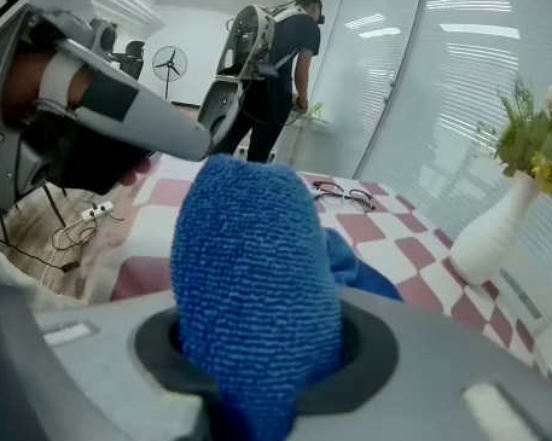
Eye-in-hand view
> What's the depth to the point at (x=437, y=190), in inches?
25.7 in
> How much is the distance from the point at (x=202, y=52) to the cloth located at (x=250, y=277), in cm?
401.6 cm
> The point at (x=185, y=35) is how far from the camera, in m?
2.060 m
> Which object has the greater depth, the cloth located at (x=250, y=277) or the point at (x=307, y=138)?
the point at (x=307, y=138)
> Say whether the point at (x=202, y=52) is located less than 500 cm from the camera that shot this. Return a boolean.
true
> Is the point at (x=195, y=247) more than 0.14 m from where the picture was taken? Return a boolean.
false
